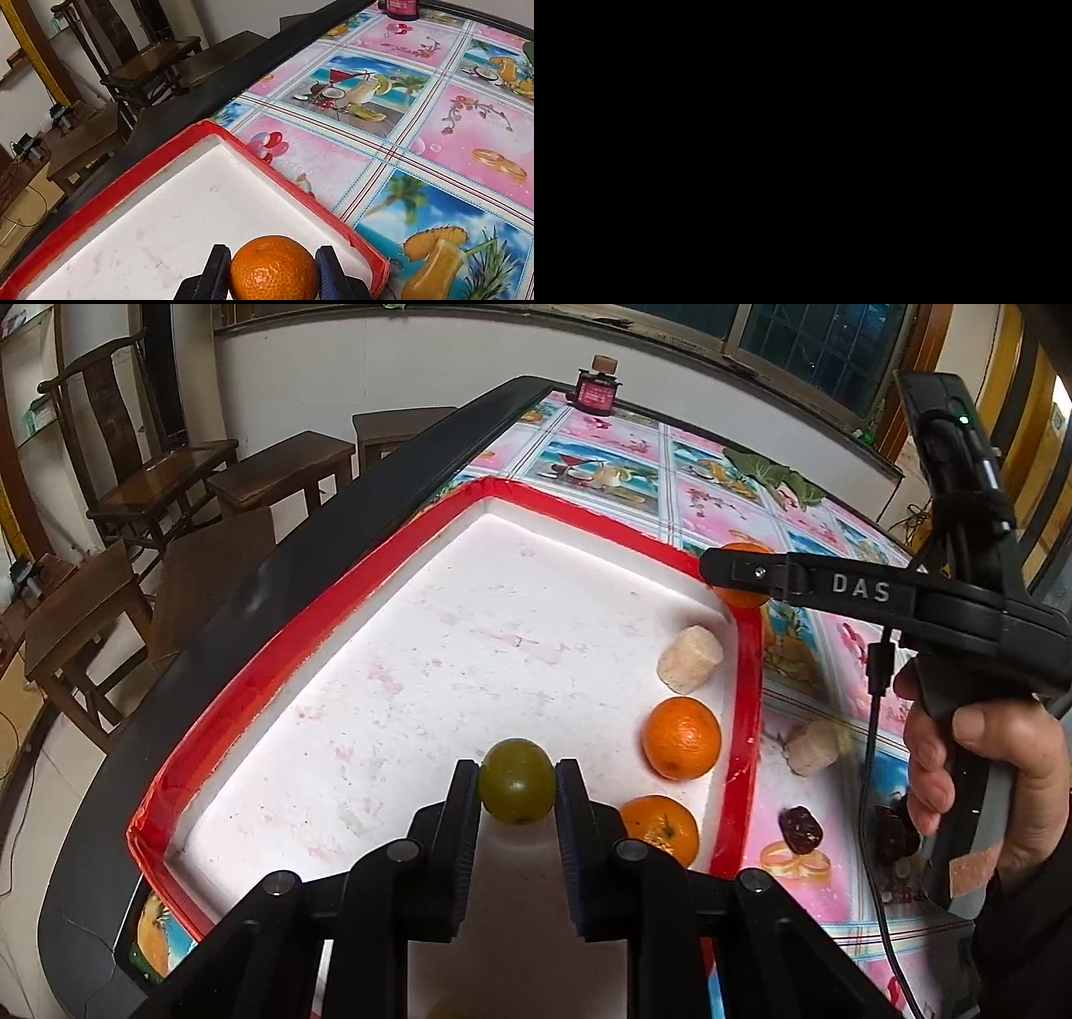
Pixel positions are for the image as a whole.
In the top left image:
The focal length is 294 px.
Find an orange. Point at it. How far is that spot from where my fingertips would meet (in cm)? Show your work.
Where the fingertips would meet: pixel (273, 258), depth: about 12.9 cm
Orange: pixel (274, 278), depth: about 9.9 cm
Ahead = object depth - fingertip depth = 9.9 - 12.9 = -3.0 cm
Right of the fingertips: about 0.0 cm
Down from the fingertips: about -0.1 cm
Total distance = sqrt(ahead^2 + right^2 + down^2) = sqrt((-3.0)^2 + 0.0^2 + (-0.1)^2) = 3.0 cm
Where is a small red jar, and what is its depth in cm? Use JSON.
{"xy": [400, 0], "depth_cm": 36.2}
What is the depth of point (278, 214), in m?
0.21
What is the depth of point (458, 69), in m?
0.28
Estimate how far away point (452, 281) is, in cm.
15.0
